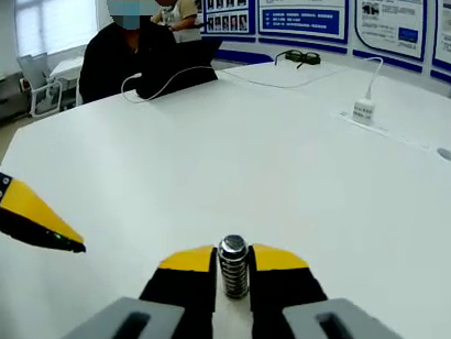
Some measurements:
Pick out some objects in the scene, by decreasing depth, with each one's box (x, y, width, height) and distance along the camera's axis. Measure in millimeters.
black eyeglasses: [274, 50, 47, 18], 937 mm
black laptop: [136, 40, 85, 59], 570 mm
white power adapter: [353, 57, 30, 67], 346 mm
silver metal tube: [218, 234, 31, 65], 101 mm

